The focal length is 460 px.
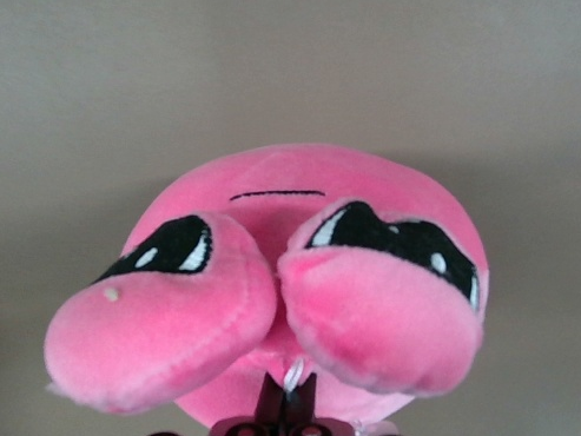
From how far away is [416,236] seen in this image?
14.4 cm

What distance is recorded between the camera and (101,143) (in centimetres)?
34.0

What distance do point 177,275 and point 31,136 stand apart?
262mm

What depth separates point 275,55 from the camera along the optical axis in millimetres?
329

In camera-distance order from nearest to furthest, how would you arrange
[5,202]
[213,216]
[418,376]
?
[418,376] < [213,216] < [5,202]

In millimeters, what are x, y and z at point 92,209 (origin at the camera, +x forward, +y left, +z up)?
(351, 147, 6)

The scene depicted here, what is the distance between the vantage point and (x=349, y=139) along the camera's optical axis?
344 mm

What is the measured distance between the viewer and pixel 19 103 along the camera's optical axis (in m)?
0.332

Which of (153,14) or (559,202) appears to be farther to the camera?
(559,202)

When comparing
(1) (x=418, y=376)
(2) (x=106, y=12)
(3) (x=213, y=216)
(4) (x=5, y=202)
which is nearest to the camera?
(1) (x=418, y=376)

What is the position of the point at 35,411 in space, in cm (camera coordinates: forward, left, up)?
(39.1, 21.4, -16.4)

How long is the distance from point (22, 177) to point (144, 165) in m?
0.087

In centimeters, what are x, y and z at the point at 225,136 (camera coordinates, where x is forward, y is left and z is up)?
(34.1, 4.7, 6.0)

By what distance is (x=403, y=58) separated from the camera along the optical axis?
1.087 ft

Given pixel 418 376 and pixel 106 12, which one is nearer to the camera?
pixel 418 376

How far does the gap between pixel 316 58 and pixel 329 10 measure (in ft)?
0.110

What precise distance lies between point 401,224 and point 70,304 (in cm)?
10.4

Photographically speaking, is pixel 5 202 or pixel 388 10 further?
pixel 5 202

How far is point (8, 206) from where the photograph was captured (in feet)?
1.145

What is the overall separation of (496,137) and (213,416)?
0.292 m

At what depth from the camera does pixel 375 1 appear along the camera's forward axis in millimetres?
322

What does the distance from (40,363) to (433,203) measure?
1.125 ft

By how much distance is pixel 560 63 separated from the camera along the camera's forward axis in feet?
1.099
